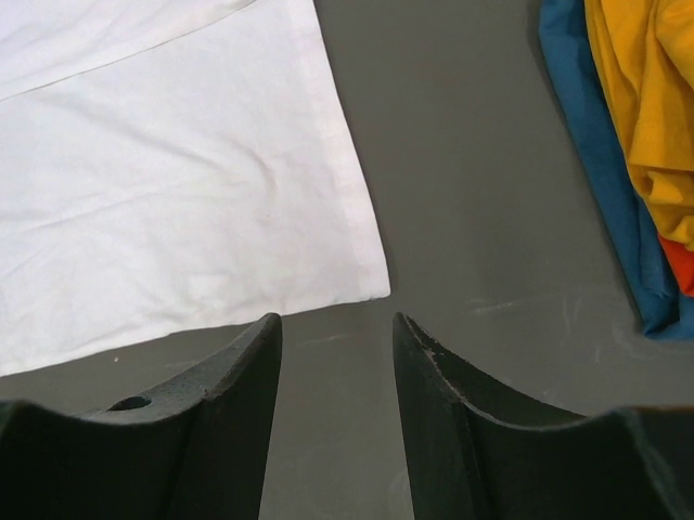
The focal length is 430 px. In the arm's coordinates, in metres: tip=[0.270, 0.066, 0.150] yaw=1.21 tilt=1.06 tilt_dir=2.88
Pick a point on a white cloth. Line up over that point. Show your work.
White cloth: at (184, 192)
Going straight down, the gripper lands at: (374, 330)
Gap right in the image ≈ -0.140 m
Gap up in the image ≈ 0.101 m
Image right, in the arm's axes = (cos(yaw), sin(yaw)) = (cos(1.21), sin(1.21)) = (0.353, 0.936)
Image up, in the arm's axes = (-sin(yaw), cos(yaw)) = (-0.936, 0.353)
Move = gap right × image right + gap up × image up = -0.140 × (0.353, 0.936) + 0.101 × (-0.936, 0.353) = (-0.144, -0.095) m
New position = tip + move = (0.270, 0.066) + (-0.144, -0.095) = (0.126, -0.029) m
Distance to move = √((-0.144)² + (-0.095)²) = 0.173 m
Lined up to begin with (within 0.02 m)? 0.173 ≥ 0.02, so no
